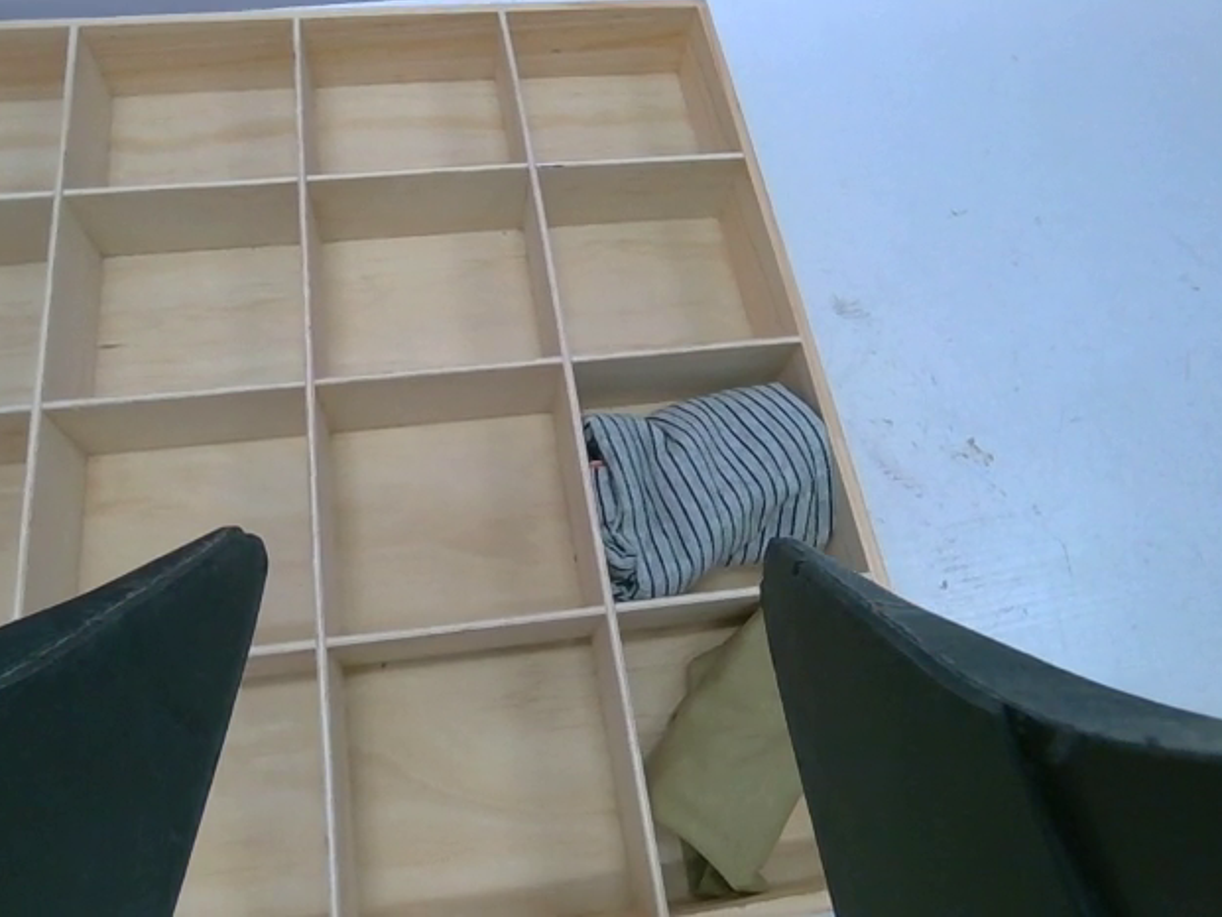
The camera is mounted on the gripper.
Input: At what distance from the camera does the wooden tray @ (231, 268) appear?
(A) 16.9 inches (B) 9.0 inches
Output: A
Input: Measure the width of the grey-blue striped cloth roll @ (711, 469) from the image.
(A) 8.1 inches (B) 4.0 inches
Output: B
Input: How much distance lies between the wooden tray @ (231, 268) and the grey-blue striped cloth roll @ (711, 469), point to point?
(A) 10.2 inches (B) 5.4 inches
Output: A
